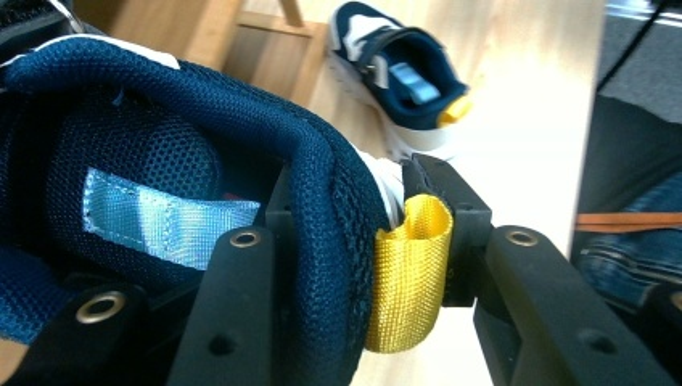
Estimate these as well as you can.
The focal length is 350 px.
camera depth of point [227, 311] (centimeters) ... 5.6
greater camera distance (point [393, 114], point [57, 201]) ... point [393, 114]
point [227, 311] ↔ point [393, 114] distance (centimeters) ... 30.1
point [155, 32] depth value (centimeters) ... 23.2
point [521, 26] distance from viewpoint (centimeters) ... 41.2
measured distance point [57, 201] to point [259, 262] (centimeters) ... 7.2
